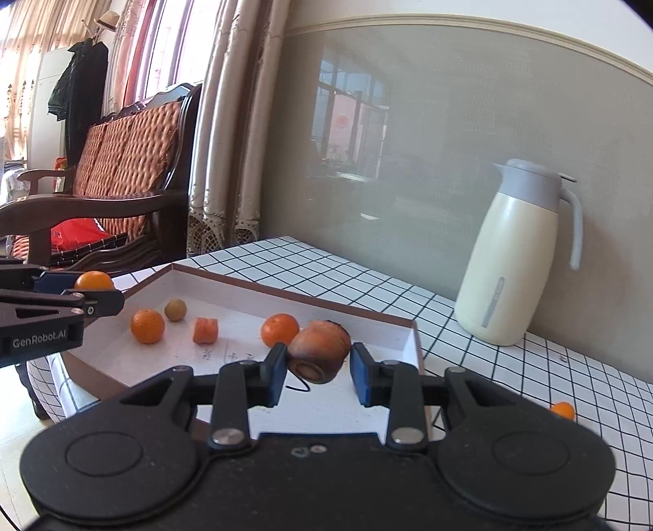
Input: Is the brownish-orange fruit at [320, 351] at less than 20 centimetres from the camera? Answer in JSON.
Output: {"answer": true}
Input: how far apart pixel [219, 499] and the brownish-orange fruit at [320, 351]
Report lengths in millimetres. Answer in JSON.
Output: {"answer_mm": 97}
